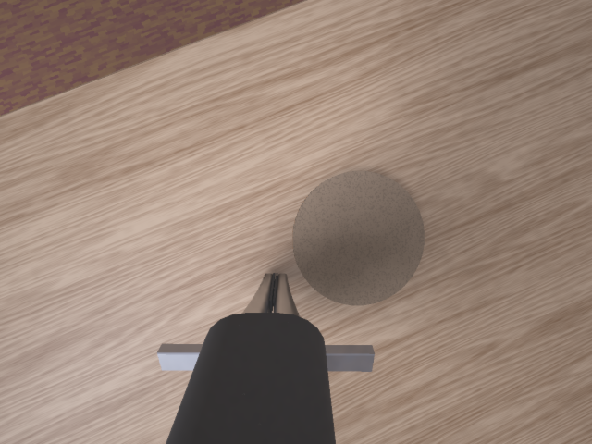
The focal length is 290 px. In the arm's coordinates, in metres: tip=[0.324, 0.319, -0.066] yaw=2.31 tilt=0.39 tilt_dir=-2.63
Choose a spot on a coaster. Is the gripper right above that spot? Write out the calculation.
Coaster: pixel (358, 238)
Spot straight below the gripper: (275, 278)
Error right in the picture ≈ 0.056 m
Error up in the picture ≈ 0.027 m
Picture right, in the arm's axes = (cos(yaw), sin(yaw)) = (cos(2.31), sin(2.31)) = (-0.674, 0.739)
Picture up, in the arm's axes = (-sin(yaw), cos(yaw)) = (-0.739, -0.674)
Move = error right * picture right + error up * picture up = 0.056 * (-0.674, 0.739) + 0.027 * (-0.739, -0.674) = (-0.058, 0.023) m
Target = tip + move = (0.324, 0.319) + (-0.058, 0.023) = (0.266, 0.342) m
Length of the move = sqrt((-0.058)^2 + 0.023^2) = 0.062 m
Lined up (within 0.02 m)? 0.062 >= 0.02, so no
